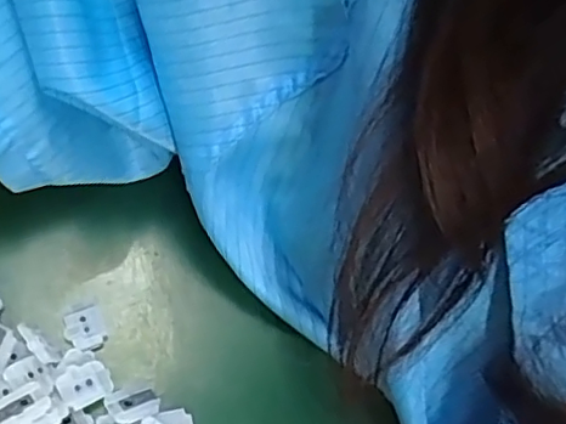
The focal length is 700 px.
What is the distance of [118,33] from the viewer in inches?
10.90

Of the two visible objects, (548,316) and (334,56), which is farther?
(334,56)

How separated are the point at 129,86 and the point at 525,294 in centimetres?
15.5

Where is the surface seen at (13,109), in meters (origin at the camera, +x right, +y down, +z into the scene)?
(-0.104, -0.040, 0.260)

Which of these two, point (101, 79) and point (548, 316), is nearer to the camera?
point (548, 316)

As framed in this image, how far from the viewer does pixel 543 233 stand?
0.706 ft

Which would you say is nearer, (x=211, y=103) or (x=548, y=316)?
(x=548, y=316)

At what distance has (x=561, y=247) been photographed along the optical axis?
0.21 m

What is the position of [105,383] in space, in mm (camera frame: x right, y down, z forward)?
(-74, 71, 280)

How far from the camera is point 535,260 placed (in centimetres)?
21.9

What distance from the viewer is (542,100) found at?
0.19m

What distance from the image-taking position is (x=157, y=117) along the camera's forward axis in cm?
27.2

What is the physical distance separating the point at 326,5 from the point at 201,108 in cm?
5.6

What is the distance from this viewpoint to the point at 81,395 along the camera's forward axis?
0.27 meters

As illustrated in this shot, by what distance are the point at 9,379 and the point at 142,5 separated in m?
0.15

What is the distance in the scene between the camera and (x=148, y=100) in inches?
10.62

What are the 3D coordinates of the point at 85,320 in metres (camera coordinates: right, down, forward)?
(-0.086, 0.047, 0.293)

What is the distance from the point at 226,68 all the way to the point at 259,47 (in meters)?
0.01

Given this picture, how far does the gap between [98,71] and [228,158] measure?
0.194 feet

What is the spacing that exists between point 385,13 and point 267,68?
0.07 metres

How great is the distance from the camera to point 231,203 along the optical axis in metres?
0.28
